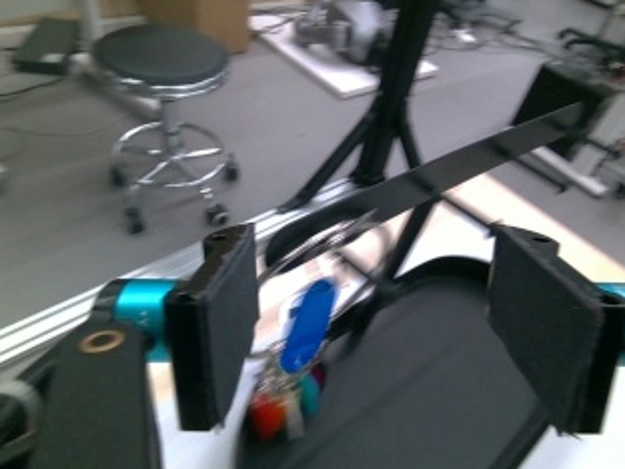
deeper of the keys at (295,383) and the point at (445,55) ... point at (445,55)
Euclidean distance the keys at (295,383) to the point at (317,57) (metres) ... 2.14
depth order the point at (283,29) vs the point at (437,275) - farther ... point at (283,29)
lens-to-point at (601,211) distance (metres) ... 1.65
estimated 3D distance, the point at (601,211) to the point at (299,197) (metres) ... 1.21
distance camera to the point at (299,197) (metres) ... 1.39
